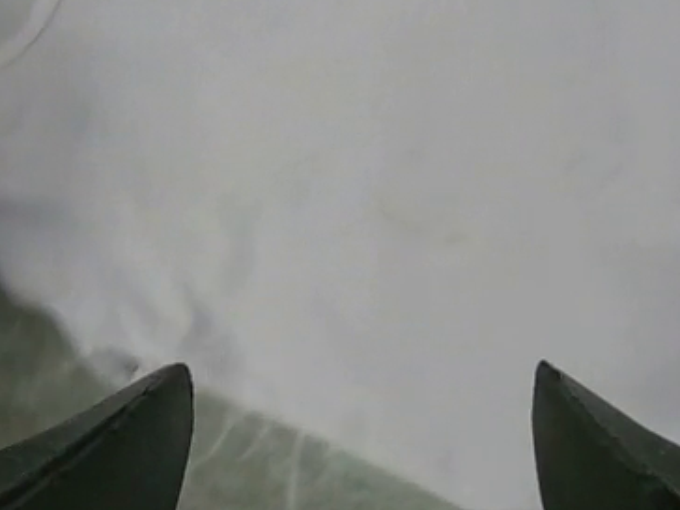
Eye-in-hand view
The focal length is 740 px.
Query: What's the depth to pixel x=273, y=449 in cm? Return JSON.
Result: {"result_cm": 35.8}
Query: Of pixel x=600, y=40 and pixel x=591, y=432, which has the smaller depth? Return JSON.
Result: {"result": "pixel x=591, y=432"}
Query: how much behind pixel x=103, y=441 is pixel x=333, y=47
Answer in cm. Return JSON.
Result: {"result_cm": 25.9}
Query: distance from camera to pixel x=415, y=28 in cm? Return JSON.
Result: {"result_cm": 34.2}
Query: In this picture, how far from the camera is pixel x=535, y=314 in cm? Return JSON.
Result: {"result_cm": 30.1}
